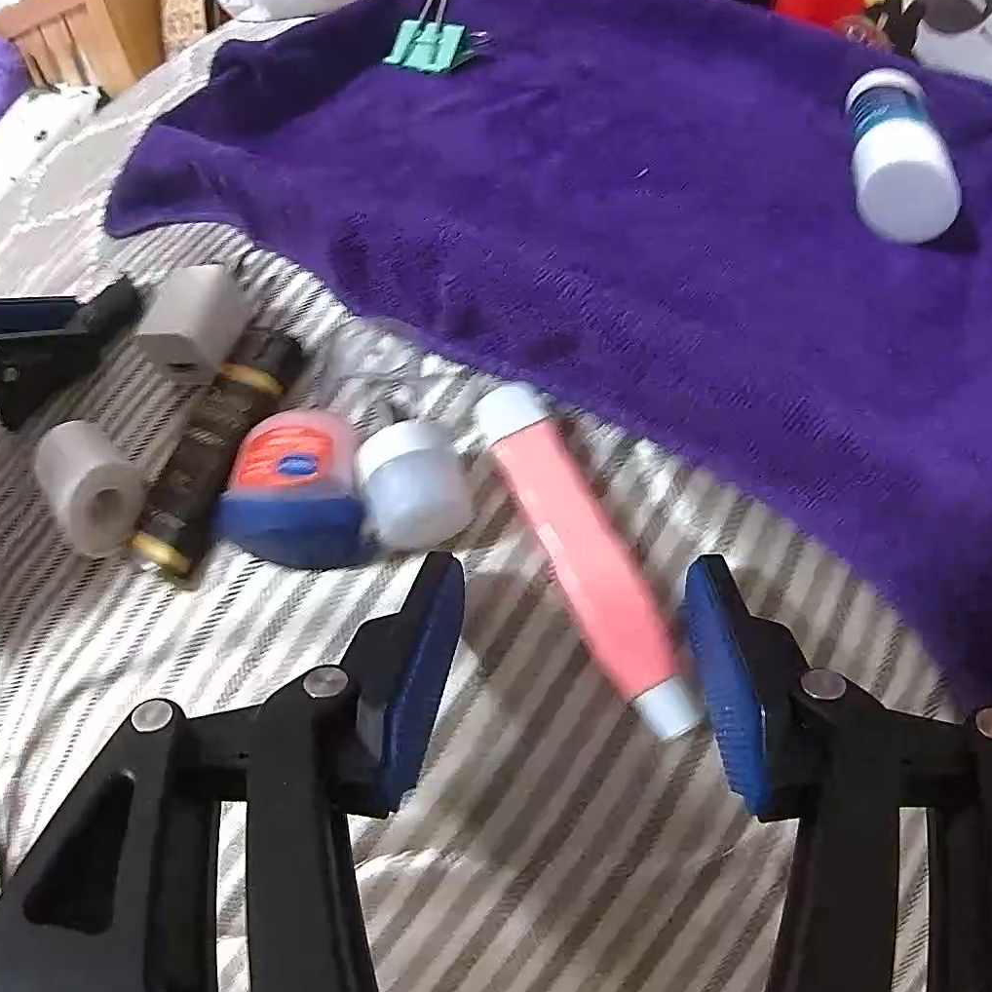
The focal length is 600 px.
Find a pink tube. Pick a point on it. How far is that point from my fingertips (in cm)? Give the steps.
Where the fingertips would meet: at (581, 581), depth ≈ 12.9 cm
Pink tube: at (585, 563), depth ≈ 12.4 cm
Ahead = object depth - fingertip depth = 12.4 - 12.9 = -0.5 cm
Right of the fingertips ≈ 0.1 cm
Down from the fingertips ≈ -0.5 cm
Total distance = sqrt(ahead^2 + right^2 + down^2) = sqrt((-0.5)^2 + 0.1^2 + (-0.5)^2) = 0.7 cm
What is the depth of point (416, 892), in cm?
9.2
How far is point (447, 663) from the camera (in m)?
0.098
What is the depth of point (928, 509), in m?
0.102
